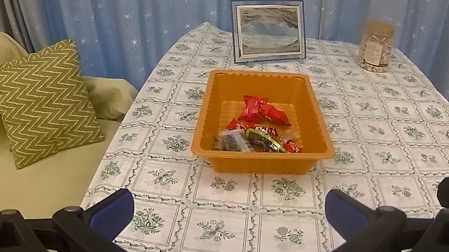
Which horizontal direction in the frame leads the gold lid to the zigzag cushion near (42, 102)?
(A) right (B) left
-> B
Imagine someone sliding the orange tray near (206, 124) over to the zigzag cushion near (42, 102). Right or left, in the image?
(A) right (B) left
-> B
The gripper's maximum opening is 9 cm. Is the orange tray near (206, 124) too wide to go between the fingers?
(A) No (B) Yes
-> B
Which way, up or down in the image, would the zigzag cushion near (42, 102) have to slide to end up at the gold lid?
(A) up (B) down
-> A
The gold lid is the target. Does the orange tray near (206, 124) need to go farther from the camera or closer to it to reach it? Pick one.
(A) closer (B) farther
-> B
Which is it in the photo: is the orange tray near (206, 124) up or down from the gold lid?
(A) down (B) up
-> A
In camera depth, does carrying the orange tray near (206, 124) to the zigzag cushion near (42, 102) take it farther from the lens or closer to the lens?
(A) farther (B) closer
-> A
